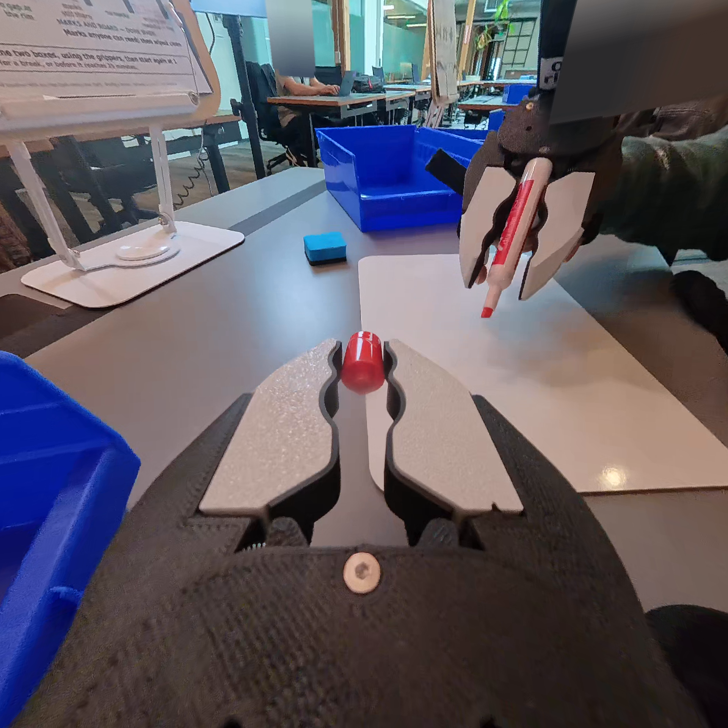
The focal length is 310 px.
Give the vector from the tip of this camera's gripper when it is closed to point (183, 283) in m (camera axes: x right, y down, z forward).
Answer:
(-0.211, -0.085, 0.213)

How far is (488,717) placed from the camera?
1.46 inches

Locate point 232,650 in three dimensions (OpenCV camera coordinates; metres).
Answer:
(-0.018, 0.039, 0.042)

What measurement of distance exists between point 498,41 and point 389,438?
23.840 ft

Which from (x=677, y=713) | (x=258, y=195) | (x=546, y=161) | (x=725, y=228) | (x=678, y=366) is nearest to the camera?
(x=677, y=713)

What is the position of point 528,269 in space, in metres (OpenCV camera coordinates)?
(0.111, -0.064, 0.206)

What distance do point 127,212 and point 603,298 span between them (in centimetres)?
280.5

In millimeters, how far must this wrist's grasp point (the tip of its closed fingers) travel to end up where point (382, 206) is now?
372

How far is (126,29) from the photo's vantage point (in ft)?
0.993

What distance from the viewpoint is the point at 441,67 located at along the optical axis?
3.077 ft

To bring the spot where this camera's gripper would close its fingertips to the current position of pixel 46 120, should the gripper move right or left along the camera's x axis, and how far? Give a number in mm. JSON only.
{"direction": "left", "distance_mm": 261}

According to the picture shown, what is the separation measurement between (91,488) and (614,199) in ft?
1.422

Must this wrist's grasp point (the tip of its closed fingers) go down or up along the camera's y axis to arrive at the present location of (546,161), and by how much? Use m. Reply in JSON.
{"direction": "up", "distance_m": 0.134}

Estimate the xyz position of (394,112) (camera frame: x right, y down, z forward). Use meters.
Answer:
(0.410, -3.429, 4.157)

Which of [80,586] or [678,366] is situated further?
[678,366]

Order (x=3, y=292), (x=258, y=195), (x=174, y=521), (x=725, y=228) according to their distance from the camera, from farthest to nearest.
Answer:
(x=258, y=195)
(x=3, y=292)
(x=725, y=228)
(x=174, y=521)

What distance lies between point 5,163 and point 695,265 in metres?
1.946

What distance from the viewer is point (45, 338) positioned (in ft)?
0.927

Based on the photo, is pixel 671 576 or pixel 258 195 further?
pixel 258 195

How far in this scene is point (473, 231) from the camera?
225 millimetres

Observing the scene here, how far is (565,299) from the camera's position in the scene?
0.329 metres

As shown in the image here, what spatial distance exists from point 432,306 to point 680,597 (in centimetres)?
25.7

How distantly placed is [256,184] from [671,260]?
0.756m

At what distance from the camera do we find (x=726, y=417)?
8.49 inches

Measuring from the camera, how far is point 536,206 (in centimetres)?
21.7

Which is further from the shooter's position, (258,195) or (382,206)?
(258,195)

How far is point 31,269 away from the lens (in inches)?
15.01
